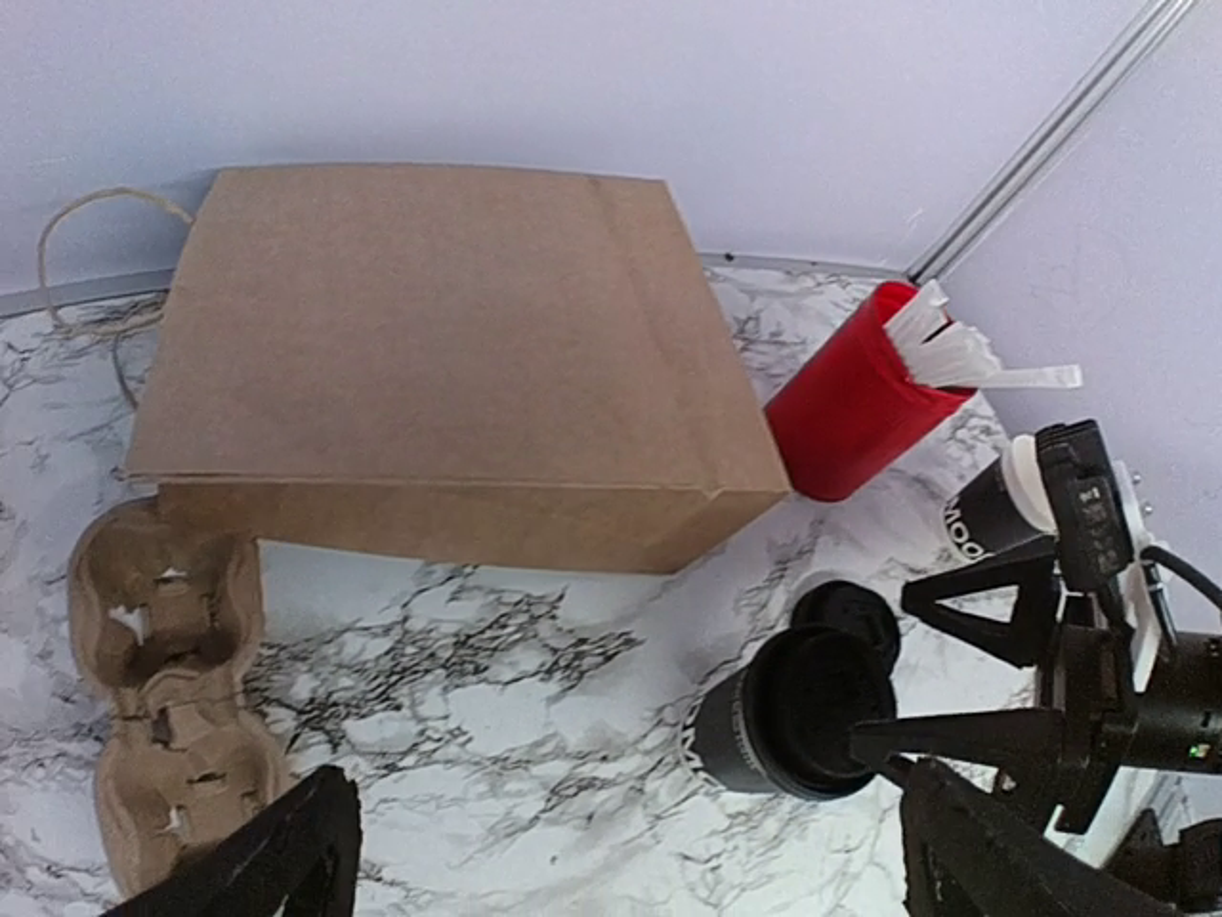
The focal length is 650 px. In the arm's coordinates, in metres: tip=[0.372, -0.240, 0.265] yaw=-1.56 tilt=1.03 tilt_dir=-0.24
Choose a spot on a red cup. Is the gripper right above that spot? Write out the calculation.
Red cup: pixel (850, 411)
Where the gripper would land: (448, 813)
Offset right in the image ≈ 0.237 m
Offset up in the image ≈ 0.255 m
Image right, in the arm's axes = (cos(yaw), sin(yaw)) = (cos(-1.56), sin(-1.56)) = (0.011, -1.000)
Image up, in the arm's axes = (-sin(yaw), cos(yaw)) = (1.000, 0.011)
Move = offset right × image right + offset up × image up = 0.237 × (0.011, -1.000) + 0.255 × (1.000, 0.011) = (0.258, -0.234) m
Target = tip + move = (0.372, -0.240) + (0.258, -0.234) = (0.630, -0.474) m
Length of the move = √(0.258² + (-0.234)²) = 0.348 m
Lined up (within 0.02 m)? 0.348 ≥ 0.02, so no
